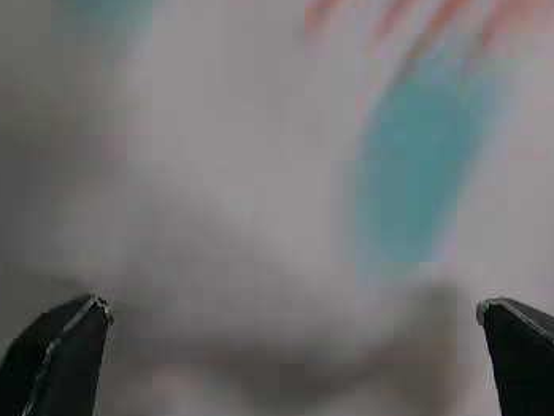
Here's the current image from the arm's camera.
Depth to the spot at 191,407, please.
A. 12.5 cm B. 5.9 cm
A
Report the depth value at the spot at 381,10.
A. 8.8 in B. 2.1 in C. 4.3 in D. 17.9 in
C
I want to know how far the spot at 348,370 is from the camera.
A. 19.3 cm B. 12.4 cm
B
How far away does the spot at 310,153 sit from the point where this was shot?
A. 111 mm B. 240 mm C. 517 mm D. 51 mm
A
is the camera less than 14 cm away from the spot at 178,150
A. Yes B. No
A
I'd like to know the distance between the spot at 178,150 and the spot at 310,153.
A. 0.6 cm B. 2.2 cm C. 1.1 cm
B
